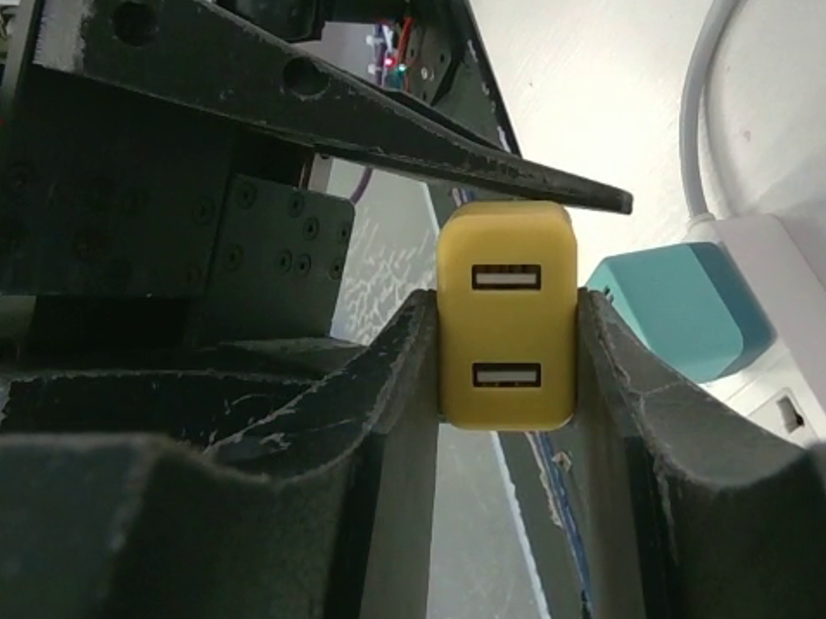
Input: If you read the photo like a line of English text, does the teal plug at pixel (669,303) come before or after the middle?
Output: After
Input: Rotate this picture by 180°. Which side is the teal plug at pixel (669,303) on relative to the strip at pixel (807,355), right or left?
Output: Right
